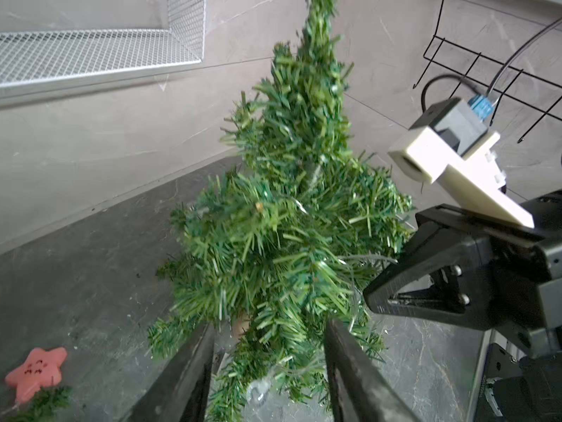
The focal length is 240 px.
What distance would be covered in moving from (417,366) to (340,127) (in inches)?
18.48

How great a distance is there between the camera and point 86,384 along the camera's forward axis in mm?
316

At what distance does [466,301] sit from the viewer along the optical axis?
16.1 cm

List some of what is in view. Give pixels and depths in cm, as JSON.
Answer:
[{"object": "pink star", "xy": [34, 369], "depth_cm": 30.0}]

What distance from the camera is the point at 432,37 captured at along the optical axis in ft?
1.695

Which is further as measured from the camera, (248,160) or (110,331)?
(110,331)

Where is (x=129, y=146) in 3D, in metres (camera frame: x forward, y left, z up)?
(0.479, 0.323, 0.127)

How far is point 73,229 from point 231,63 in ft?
1.554

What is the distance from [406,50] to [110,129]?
2.191 ft

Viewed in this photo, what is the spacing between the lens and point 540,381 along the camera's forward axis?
35.3 centimetres

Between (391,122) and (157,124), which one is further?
(391,122)

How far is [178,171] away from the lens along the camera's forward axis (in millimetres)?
593

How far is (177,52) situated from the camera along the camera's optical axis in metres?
0.357

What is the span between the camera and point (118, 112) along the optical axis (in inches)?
16.75

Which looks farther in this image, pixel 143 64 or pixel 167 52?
pixel 167 52

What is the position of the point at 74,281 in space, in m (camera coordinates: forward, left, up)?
(0.386, 0.350, -0.112)

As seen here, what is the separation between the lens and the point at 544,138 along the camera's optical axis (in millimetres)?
483

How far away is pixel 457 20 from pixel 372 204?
55.5cm
